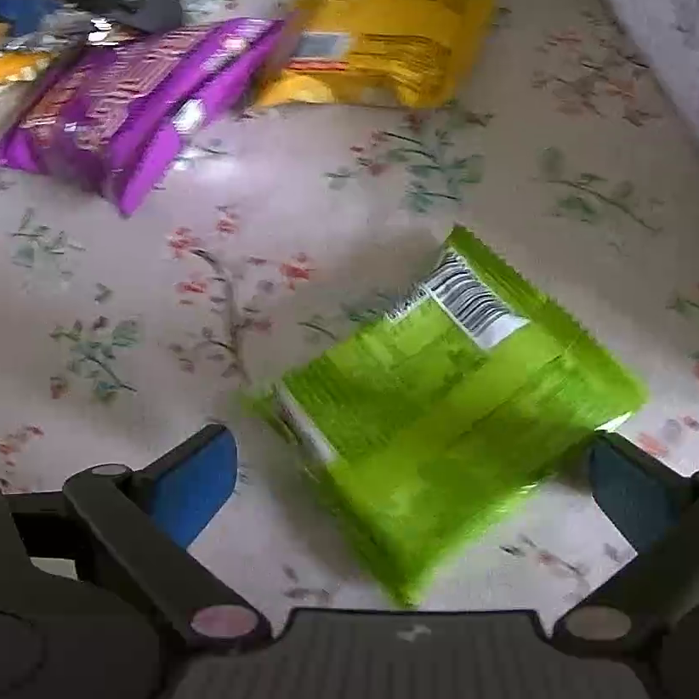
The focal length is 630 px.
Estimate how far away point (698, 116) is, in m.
0.178
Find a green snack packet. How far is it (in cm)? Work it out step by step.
Location: (462, 399)
Edge pixels: (332, 503), (559, 306)
Span in the image = √((559 − 332)² + (503 − 306)²) = 301 px
True span ≈ 7.3 cm
Depth = focal length × true span / span in the image = 630 × 7.3 / 301 = 15.3 cm
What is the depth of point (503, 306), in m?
0.158
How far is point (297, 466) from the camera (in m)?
0.165
